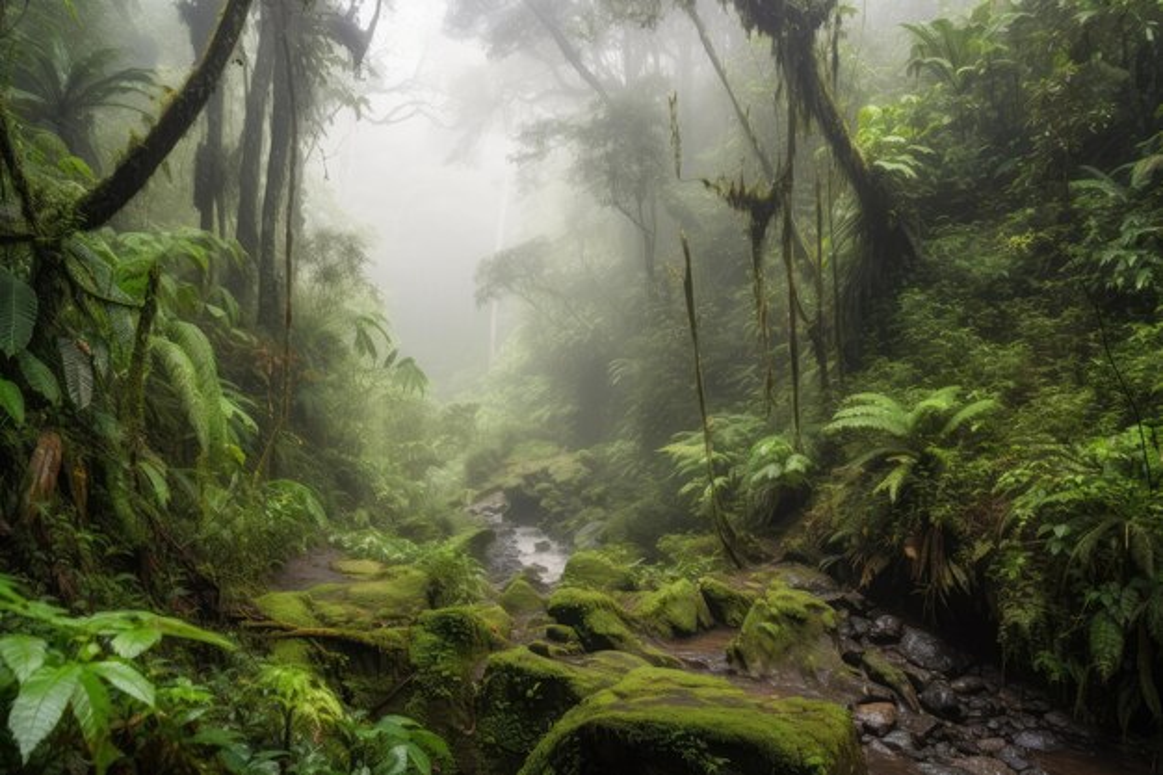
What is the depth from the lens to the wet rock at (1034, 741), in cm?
394.3
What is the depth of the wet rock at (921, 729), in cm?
414.8
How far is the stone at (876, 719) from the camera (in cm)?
418.0
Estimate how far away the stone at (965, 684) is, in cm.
452.3
